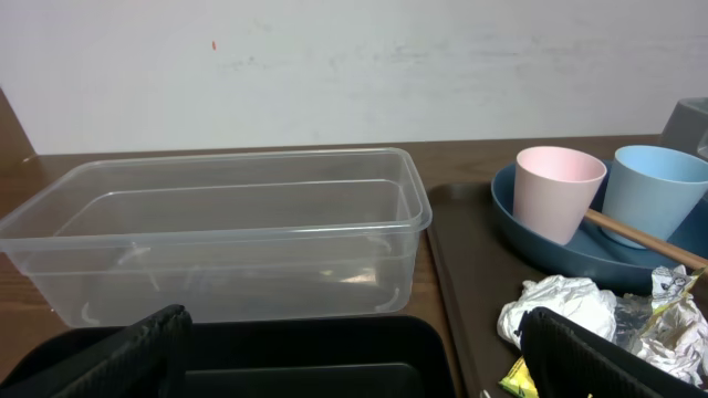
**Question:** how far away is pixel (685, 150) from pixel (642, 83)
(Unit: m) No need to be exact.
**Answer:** 0.20m

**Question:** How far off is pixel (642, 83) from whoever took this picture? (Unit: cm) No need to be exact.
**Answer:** It's 58cm away.

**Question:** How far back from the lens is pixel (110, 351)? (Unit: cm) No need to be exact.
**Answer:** Roughly 7cm.

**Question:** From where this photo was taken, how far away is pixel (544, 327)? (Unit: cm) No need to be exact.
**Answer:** Close to 9cm.

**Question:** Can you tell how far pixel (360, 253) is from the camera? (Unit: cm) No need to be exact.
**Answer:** Maybe 26cm.

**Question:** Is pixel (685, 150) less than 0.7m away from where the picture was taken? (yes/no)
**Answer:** Yes.

